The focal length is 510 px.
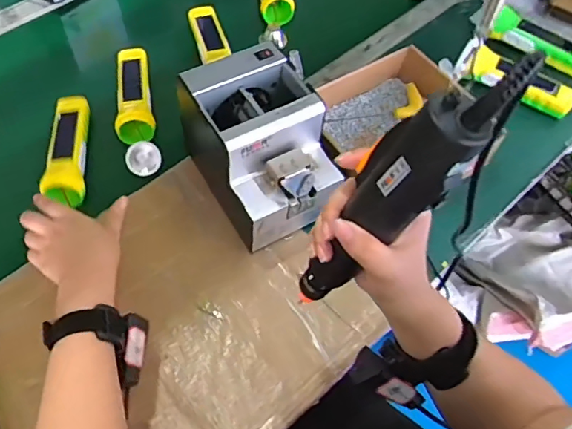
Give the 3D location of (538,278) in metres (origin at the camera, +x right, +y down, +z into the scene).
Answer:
(0.628, 0.160, 1.309)

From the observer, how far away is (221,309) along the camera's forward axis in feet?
1.907

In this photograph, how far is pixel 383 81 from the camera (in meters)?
0.761

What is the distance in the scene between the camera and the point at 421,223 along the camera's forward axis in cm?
35.8

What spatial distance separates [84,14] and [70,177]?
0.401 m

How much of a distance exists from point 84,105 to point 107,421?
450 millimetres

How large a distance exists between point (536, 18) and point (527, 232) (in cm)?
61.2

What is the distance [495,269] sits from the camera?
1.313 m

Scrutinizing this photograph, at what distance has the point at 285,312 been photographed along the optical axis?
0.585m

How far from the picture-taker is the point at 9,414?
19.85 inches

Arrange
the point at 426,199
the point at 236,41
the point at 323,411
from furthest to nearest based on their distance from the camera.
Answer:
the point at 236,41 > the point at 323,411 > the point at 426,199

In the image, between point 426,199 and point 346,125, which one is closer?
point 426,199

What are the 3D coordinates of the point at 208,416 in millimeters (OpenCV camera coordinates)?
(-79, 207, 516)

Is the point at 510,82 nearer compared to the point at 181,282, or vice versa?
the point at 510,82

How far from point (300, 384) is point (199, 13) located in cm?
58.6

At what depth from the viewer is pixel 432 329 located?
401mm

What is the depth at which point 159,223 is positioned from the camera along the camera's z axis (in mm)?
627

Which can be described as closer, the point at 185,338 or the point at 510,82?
the point at 510,82

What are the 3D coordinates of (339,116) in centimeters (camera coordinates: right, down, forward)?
(7.4, -13.8, 72.0)

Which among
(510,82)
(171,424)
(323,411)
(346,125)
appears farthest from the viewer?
(346,125)

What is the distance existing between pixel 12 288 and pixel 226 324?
0.255 metres

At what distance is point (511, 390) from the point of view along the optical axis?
0.464m

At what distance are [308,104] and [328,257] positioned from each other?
23.2 centimetres
